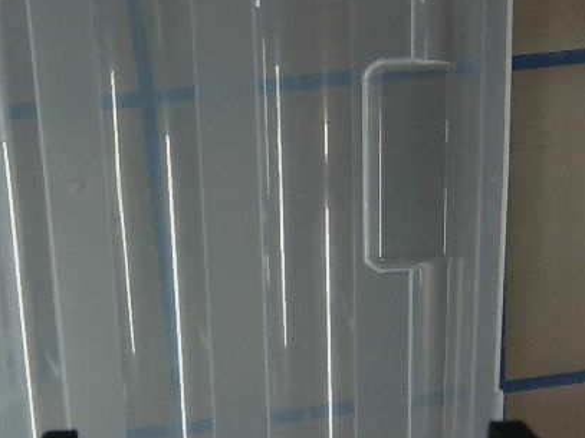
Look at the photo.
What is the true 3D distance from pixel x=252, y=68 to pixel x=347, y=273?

approximately 15.9cm

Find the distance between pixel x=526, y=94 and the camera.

approximately 47.7cm

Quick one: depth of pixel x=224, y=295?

approximately 47.0cm

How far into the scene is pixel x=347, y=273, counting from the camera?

approximately 48.2cm

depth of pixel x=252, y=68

approximately 43.9cm

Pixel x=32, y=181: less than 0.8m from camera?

yes

